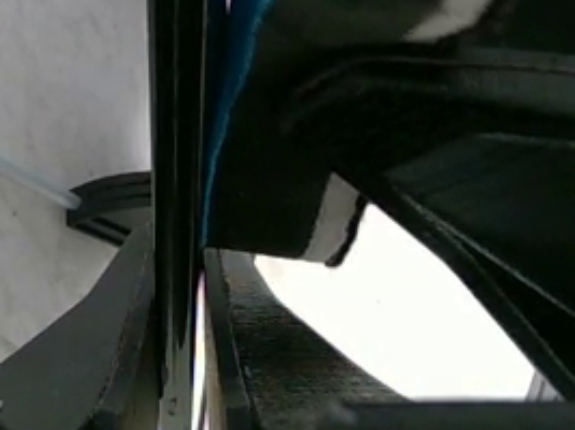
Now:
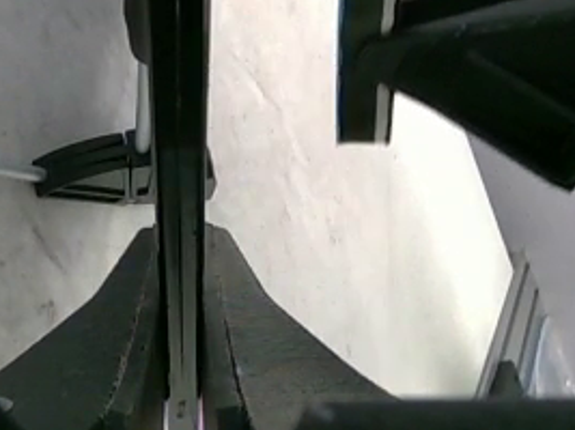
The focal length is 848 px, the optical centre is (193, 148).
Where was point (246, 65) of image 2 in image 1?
hidden
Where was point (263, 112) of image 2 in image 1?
hidden
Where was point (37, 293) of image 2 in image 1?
hidden
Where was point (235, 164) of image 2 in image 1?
hidden
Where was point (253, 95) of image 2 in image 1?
hidden
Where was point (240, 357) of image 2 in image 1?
on the gripper
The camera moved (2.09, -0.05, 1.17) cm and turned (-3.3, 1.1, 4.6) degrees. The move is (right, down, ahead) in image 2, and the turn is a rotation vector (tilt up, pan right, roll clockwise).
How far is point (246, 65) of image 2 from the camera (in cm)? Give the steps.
Same point in image 1: hidden, so can't triangulate
Depth by eye ~ 43.9 cm
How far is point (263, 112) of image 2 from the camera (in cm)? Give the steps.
Same point in image 1: hidden, so can't triangulate
Depth by eye ~ 44.1 cm
